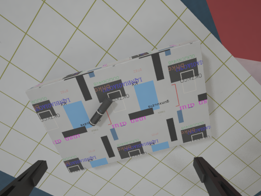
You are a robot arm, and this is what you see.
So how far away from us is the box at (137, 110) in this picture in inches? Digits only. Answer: 8.8
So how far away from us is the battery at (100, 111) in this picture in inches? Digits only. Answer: 8.3
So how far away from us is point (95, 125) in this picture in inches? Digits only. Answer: 9.0
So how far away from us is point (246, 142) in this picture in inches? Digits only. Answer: 11.8
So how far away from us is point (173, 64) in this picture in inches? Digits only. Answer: 7.9
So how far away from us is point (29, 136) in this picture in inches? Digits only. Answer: 11.0
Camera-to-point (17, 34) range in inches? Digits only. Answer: 8.7
